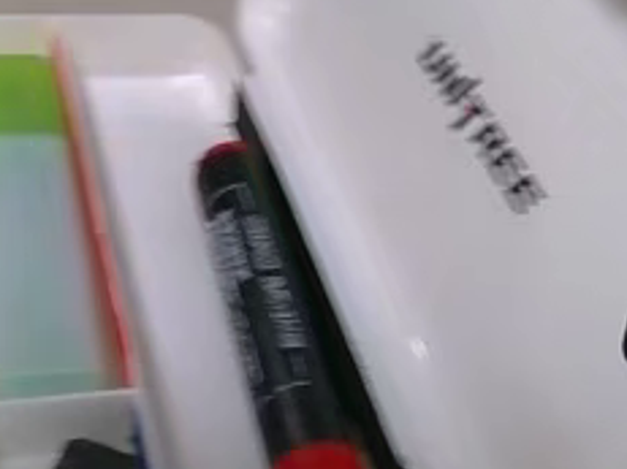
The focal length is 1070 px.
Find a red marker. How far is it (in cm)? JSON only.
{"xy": [291, 386], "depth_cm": 20.5}
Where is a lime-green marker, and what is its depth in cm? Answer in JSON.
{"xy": [17, 226], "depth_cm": 23.6}
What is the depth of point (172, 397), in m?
0.225
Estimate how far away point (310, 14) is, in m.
0.276
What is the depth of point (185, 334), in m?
0.238
